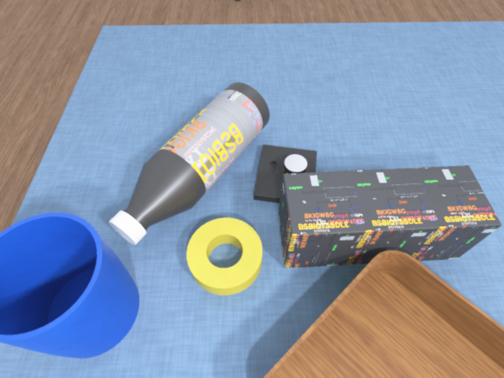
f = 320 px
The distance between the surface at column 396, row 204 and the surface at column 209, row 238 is 6.3 inches.
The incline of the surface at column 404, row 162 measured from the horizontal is 0°.
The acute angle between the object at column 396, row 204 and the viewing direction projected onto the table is 87°.
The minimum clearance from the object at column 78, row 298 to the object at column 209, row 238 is 1.8 inches.
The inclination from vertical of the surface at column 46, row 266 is 2°.
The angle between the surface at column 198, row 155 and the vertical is 57°.
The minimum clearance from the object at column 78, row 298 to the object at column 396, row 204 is 5.0 inches.
